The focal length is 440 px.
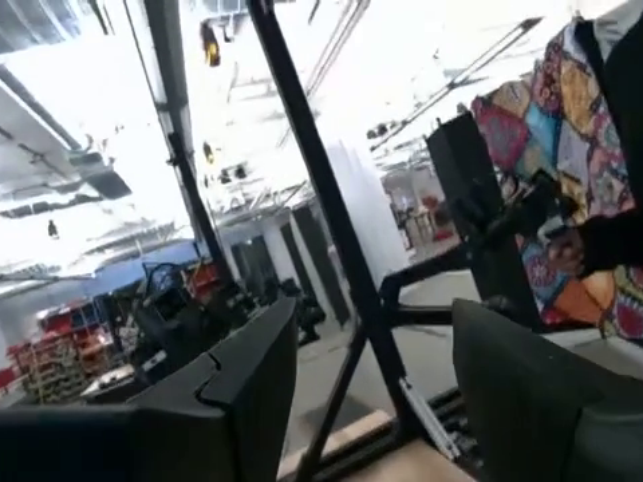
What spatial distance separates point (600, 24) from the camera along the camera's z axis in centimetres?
188.4

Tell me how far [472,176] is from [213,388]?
3.27 m

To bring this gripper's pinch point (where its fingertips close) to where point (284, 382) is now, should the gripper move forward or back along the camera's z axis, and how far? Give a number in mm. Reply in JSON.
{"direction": "back", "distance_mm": 21}

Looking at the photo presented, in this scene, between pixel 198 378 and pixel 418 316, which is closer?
pixel 198 378

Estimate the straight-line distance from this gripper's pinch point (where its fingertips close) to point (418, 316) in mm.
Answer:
851

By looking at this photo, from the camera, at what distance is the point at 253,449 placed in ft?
0.22

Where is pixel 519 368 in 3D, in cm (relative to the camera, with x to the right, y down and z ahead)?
(3.4, 2.2, 7.2)

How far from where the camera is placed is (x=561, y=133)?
2362 mm

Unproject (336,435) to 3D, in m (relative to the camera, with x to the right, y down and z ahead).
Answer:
(0.032, 0.394, 0.870)

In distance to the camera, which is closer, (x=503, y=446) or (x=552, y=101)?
(x=503, y=446)

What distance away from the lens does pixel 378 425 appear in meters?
0.84

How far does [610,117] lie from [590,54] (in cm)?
31.0

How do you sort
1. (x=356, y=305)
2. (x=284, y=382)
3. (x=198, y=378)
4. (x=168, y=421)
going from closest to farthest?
1. (x=168, y=421)
2. (x=198, y=378)
3. (x=284, y=382)
4. (x=356, y=305)

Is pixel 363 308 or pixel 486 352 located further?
pixel 363 308

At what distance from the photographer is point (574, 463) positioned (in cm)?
5.9

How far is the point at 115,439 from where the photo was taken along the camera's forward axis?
1.38 inches

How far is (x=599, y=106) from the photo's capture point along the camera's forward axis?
2.02m

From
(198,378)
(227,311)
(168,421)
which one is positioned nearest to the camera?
(168,421)

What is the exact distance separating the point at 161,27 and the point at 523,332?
96.65 inches

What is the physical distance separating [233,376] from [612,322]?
3.17m

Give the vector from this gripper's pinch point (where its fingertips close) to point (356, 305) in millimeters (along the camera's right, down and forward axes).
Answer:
(48, 95, 657)

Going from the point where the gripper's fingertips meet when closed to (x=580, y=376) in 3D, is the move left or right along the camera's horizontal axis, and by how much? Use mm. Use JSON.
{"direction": "right", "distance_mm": 25}

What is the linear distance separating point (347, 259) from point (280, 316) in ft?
2.21

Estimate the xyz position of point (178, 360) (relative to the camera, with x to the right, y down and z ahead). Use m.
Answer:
(-0.183, 0.154, 0.564)

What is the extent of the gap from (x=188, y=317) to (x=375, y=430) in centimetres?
45.9

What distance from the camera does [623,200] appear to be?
81.77 inches

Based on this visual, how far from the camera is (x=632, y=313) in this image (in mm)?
2402
